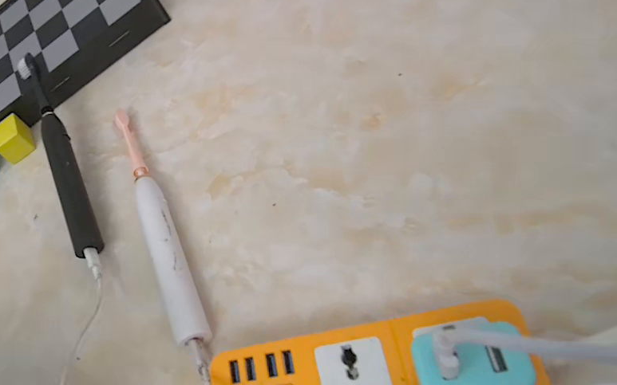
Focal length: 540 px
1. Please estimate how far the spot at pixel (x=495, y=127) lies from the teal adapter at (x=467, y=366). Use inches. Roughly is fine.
7 inches
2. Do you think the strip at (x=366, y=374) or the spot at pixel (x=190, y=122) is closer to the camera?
The strip at (x=366, y=374)
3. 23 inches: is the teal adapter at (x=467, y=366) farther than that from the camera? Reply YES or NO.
NO
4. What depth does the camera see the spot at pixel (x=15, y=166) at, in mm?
469 millimeters
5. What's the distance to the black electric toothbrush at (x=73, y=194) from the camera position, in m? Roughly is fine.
0.41 meters
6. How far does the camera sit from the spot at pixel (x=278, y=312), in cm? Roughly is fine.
36 centimeters
